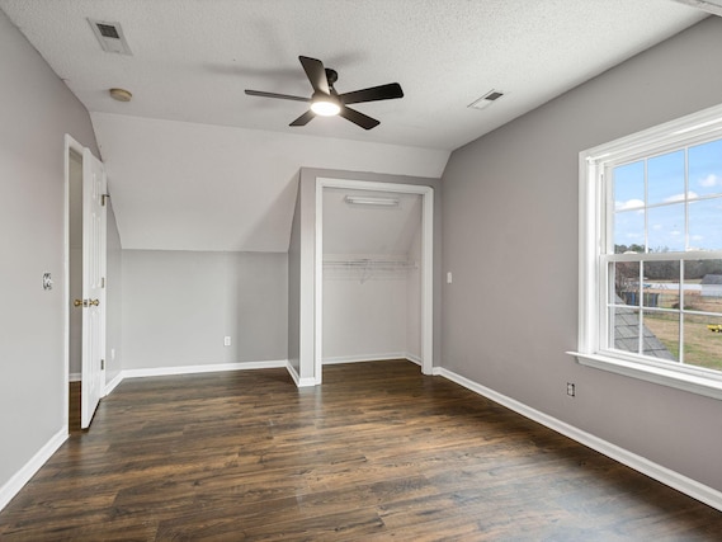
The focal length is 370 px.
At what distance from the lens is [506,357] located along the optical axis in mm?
3481

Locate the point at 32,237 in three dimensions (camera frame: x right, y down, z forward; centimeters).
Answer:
(-196, -20, 213)

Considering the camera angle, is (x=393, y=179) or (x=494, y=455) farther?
(x=393, y=179)

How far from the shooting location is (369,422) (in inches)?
121

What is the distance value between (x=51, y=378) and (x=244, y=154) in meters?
2.48

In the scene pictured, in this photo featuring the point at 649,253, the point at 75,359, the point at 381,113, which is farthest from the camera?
the point at 75,359

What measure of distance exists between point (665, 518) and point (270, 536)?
1.95m

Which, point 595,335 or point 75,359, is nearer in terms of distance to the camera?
point 595,335

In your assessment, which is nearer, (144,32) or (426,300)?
(144,32)

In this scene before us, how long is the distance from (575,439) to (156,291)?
4.35 meters

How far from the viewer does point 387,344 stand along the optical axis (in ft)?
17.4

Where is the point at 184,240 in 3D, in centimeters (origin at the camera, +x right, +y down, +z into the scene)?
(-208, -36, 429)

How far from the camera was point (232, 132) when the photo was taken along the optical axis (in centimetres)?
353

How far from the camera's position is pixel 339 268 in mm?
5097

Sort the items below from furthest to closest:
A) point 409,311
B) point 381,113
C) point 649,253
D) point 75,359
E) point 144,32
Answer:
point 409,311 → point 75,359 → point 381,113 → point 649,253 → point 144,32

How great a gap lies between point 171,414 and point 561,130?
3913mm

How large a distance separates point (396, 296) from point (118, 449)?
3681mm

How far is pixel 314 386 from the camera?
13.0 ft

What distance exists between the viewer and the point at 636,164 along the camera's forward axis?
2569 millimetres

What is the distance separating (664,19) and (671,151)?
736mm

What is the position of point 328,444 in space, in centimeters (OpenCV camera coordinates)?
(-24, 124, 264)

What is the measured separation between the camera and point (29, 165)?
2.11m

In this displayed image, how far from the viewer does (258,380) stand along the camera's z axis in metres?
4.14
